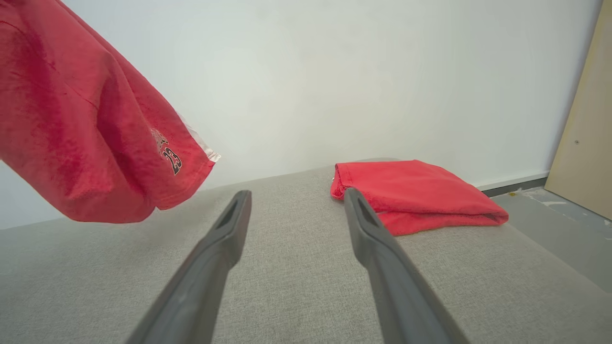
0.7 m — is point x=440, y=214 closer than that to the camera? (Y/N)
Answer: Y
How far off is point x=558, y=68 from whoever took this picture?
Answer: Roughly 0.696 m.
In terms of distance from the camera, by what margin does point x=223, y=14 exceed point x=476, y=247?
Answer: By about 0.250 m.
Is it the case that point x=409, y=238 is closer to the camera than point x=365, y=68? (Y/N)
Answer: Y
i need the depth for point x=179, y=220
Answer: I'd say 0.359 m.
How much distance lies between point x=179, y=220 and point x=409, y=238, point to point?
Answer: The distance is about 0.331 m.
